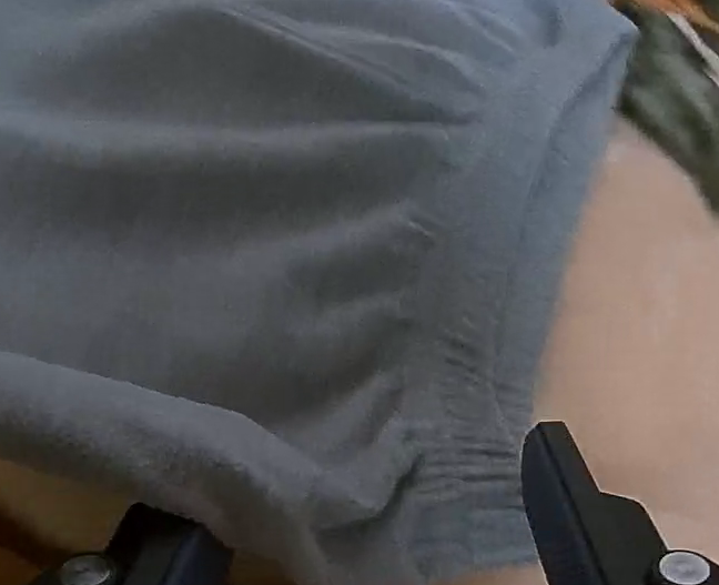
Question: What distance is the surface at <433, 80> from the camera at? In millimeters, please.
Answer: 194 millimeters

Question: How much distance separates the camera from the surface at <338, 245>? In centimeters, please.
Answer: 15.6 centimeters

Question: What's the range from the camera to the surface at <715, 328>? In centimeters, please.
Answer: 18.8 centimeters

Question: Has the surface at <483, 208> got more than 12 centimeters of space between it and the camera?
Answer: yes

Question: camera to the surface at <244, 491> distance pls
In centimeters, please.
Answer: 9.3 centimeters

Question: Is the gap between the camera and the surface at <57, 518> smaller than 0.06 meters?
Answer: no

